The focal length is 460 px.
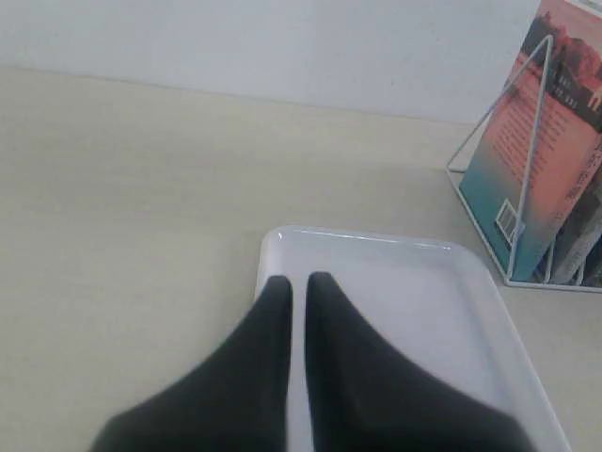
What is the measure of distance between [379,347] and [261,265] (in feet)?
1.013

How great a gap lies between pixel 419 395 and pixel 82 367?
0.286 m

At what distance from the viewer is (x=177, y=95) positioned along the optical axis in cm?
64.7

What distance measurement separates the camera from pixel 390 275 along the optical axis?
39.5 cm

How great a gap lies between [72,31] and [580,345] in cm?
67.4

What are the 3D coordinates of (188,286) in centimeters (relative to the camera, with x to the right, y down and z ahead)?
(-8.5, 6.3, 35.8)

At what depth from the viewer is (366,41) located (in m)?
0.620

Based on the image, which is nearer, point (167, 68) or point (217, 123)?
point (217, 123)

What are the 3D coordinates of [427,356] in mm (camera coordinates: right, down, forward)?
(91, 107, 330)

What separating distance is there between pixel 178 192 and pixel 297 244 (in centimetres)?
13.5

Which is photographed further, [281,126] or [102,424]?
[281,126]

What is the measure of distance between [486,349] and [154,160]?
14.47 inches

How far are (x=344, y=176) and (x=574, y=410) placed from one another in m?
0.300

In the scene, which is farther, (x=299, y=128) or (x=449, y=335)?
(x=299, y=128)

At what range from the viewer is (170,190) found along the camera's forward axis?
1.507ft

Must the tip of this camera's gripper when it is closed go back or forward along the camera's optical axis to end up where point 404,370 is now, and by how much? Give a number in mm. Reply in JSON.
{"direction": "back", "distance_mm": 47}

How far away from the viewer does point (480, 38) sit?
613 mm

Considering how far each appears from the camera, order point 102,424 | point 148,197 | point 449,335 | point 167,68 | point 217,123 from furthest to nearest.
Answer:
point 167,68 → point 217,123 → point 148,197 → point 449,335 → point 102,424

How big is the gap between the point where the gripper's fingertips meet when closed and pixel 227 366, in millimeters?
49

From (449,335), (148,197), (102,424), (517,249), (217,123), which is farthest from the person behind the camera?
(217,123)

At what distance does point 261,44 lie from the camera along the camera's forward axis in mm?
626

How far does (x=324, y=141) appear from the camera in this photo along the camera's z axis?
23.06 inches

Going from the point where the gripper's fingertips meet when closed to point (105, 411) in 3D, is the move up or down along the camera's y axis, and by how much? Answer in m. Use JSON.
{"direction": "down", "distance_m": 0.088}

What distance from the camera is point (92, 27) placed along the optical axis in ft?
2.035

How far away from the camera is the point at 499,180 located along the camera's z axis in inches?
17.67

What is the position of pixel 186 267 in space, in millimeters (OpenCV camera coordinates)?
(-91, 51, 375)

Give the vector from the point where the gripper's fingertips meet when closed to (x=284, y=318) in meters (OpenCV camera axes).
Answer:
(-0.005, -0.009, -0.028)
